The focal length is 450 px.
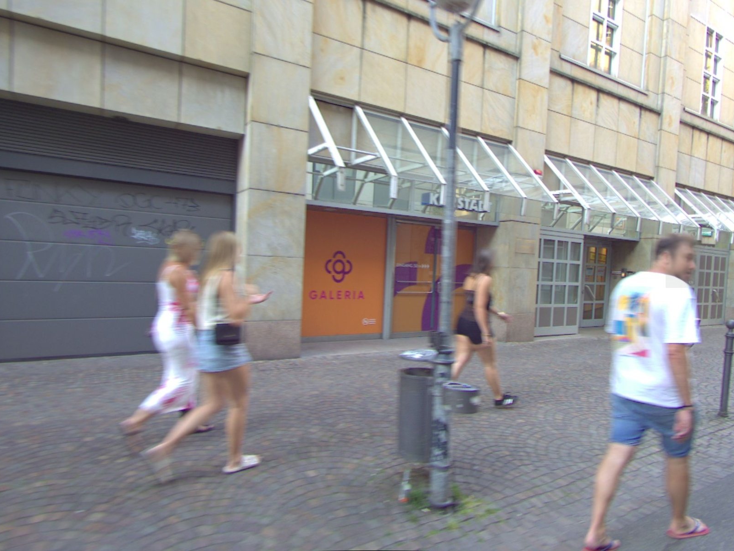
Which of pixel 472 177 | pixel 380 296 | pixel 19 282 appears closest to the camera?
pixel 19 282

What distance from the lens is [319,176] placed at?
27.5 ft

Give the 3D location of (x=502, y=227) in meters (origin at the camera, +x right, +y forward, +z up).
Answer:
(2.73, 9.05, 0.92)

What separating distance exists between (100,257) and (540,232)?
8405mm

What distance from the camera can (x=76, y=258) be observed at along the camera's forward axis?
6.05 meters

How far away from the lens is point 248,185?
634cm

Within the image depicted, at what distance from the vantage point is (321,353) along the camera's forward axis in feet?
25.9

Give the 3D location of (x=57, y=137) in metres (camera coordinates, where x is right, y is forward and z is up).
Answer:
(-3.85, 5.72, 1.65)

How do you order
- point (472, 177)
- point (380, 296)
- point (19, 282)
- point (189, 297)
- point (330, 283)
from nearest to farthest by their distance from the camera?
point (189, 297), point (19, 282), point (472, 177), point (330, 283), point (380, 296)

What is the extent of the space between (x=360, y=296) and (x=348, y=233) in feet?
3.82

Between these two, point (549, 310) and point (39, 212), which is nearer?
point (39, 212)

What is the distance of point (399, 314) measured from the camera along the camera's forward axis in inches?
352

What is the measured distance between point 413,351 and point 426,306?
1907mm

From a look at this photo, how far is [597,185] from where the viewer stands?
10.7 m

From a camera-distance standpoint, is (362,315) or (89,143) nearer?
(89,143)

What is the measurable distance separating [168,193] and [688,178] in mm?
13404

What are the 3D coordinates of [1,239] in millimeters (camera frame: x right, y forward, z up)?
(-4483, 5642, 418)

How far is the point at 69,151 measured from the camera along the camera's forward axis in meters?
5.83

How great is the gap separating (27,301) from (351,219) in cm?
492

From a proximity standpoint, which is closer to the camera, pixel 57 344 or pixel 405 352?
pixel 57 344

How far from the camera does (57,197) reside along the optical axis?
19.3ft

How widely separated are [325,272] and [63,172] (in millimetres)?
4069

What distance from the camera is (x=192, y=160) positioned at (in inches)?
260
